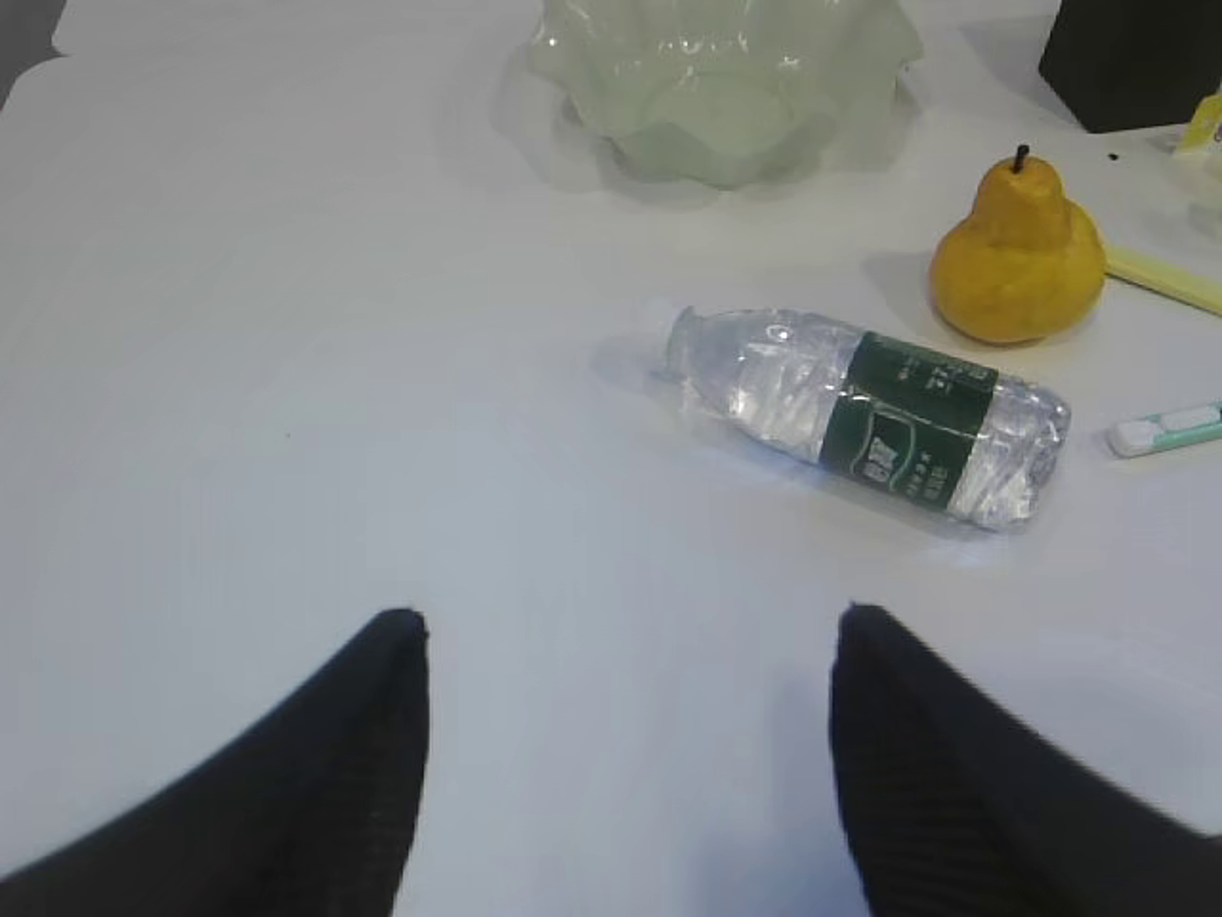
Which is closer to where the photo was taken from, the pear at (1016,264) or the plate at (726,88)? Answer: Going with the pear.
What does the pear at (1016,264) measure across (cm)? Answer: 7.0 cm, roughly.
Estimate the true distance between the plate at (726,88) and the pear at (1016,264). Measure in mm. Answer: That's roughly 251 mm.
